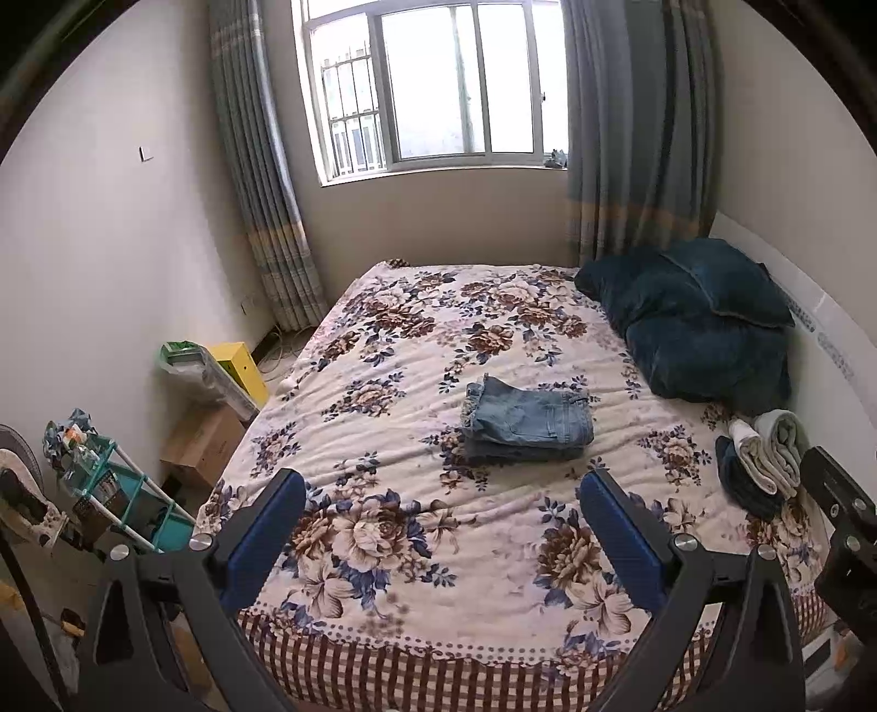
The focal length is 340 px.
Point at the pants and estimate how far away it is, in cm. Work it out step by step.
Pixel: (529, 422)
Opposite edges: (460, 419), (591, 414)
Span in pixels = √((591 − 460)² + (419 − 414)²) = 131 px
Real span ≈ 33.8 cm
Depth = focal length × real span / span in pixels = 340 × 33.8 / 131 = 87.7 cm
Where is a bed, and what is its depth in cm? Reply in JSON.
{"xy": [417, 329], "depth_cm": 129.0}
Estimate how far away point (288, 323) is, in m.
2.328
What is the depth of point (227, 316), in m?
1.873
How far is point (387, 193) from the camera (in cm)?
174.0
